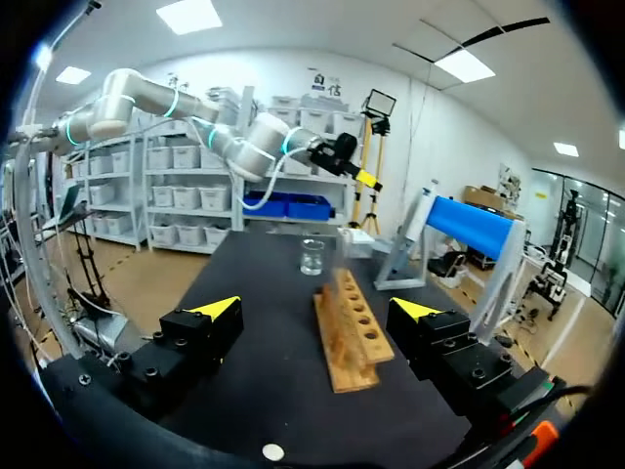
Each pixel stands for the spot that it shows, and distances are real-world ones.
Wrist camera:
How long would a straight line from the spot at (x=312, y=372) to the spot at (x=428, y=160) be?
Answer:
305.6 cm
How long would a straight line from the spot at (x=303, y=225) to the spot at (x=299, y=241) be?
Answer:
155.8 cm
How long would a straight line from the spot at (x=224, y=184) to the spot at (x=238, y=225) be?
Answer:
59.9 cm
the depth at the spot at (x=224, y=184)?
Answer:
217.4 cm
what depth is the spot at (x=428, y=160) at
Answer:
256.2 cm
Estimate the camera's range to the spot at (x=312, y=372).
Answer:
26.1 cm
